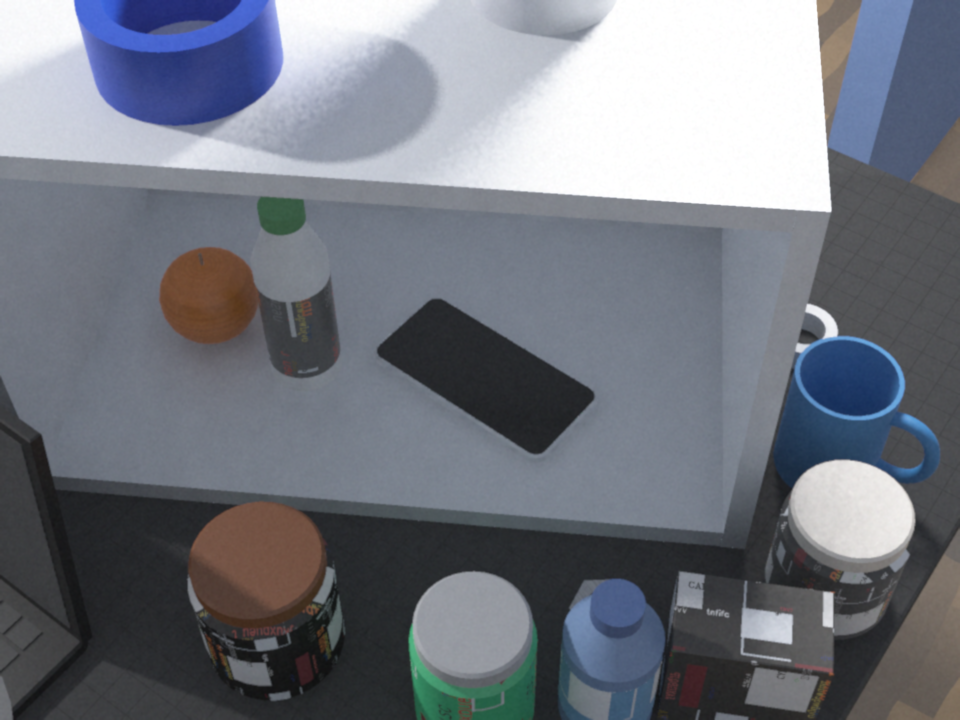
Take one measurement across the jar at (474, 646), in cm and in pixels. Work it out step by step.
Physical size ≈ 7.1 cm
Edges: (409, 646), (536, 646)
Size in pixels = 536 − 409 = 127 px
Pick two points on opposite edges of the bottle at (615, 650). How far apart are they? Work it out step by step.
Physical size ≈ 5.6 cm
Edges: (561, 647), (662, 654)
Size in pixels = √((662 − 561)² + (654 − 647)²) = 101 px
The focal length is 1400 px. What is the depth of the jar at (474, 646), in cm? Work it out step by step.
Distance = focal length × physical size / size in pixels = 1400 × 7.1 / 127 = 78.3 cm
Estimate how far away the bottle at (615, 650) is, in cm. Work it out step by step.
Distance = focal length × physical size / size in pixels = 1400 × 5.6 / 101 = 77.6 cm
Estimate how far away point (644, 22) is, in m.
0.79
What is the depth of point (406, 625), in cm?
89.7
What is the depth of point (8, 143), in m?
0.73
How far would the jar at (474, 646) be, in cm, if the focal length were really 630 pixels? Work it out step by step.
Distance = focal length × physical size / size in pixels = 630 × 7.1 / 127 = 35.2 cm
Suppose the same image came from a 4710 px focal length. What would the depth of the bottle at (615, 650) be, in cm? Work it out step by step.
Distance = focal length × physical size / size in pixels = 4710 × 5.6 / 101 = 261.1 cm
